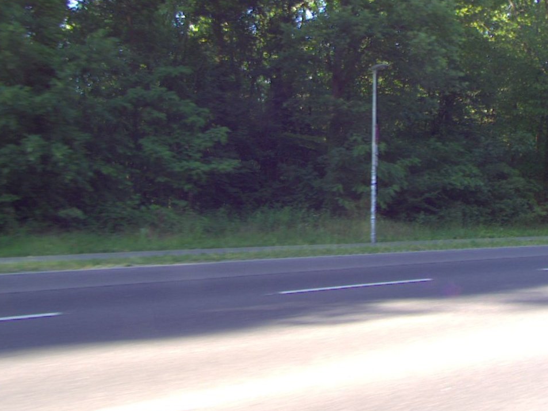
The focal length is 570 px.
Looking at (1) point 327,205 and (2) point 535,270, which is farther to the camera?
(1) point 327,205

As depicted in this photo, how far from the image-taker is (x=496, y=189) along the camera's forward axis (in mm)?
24645

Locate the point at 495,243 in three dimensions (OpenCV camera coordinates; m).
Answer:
(5.58, 0.90, 14.81)

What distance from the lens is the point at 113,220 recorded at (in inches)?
636

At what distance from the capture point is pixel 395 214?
21.8m

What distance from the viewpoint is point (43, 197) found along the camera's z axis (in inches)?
601

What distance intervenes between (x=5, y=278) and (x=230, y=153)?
551 inches

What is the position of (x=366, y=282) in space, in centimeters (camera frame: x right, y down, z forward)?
(136, 109, 855)

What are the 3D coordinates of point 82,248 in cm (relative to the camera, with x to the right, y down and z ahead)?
(-384, 83, 1113)

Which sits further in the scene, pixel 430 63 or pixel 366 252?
pixel 430 63

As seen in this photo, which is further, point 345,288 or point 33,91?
point 33,91

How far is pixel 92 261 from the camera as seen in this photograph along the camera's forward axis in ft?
32.5

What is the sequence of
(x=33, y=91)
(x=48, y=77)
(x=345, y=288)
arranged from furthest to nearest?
(x=48, y=77) → (x=33, y=91) → (x=345, y=288)

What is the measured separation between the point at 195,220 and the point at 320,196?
6520mm

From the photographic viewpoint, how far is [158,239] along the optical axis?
570 inches

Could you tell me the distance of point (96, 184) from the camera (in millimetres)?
16617

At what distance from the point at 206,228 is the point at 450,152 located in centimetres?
1199

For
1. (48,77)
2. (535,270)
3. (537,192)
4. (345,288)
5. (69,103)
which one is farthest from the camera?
(537,192)

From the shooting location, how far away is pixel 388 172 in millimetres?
19961

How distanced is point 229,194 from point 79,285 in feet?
45.2

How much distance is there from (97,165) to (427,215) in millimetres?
12349

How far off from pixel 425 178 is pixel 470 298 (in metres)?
15.1

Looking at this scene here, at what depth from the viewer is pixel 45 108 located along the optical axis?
13.4m
